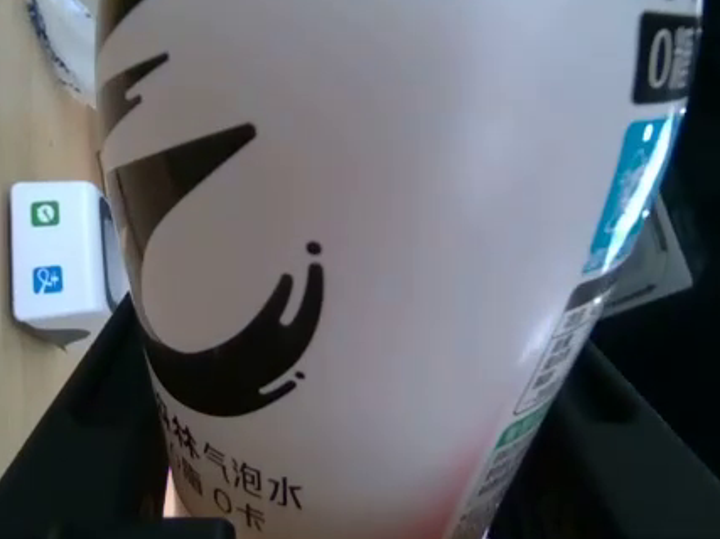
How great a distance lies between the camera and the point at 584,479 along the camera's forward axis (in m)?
0.075

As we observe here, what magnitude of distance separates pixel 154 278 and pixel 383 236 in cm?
2.9

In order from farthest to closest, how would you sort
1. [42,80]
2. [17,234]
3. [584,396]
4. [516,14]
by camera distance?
[42,80] > [17,234] > [584,396] > [516,14]

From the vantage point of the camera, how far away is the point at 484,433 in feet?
0.227

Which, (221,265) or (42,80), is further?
(42,80)

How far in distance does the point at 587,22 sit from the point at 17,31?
47.6cm

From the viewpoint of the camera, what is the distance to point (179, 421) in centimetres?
7.3

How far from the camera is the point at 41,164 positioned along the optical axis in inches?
15.97

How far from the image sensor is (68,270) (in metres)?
0.315

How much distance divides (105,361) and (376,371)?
0.165ft

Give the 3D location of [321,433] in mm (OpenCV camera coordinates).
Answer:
(-5, 20, 65)

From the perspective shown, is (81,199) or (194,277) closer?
(194,277)

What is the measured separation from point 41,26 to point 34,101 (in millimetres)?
80

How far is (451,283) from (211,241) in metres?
0.026

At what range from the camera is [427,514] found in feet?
0.243

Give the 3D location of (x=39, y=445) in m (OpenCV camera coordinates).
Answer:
(-0.043, 0.024, 0.069)

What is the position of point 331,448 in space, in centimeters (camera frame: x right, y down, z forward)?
(-0.4, 2.2, 6.6)

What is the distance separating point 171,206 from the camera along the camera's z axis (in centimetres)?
5.8

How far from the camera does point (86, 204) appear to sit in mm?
333

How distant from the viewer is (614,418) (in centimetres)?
8.5

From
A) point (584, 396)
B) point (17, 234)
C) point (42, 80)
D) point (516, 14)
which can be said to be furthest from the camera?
point (42, 80)

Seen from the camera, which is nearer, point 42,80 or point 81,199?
point 81,199

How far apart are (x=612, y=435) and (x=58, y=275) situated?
31.7cm
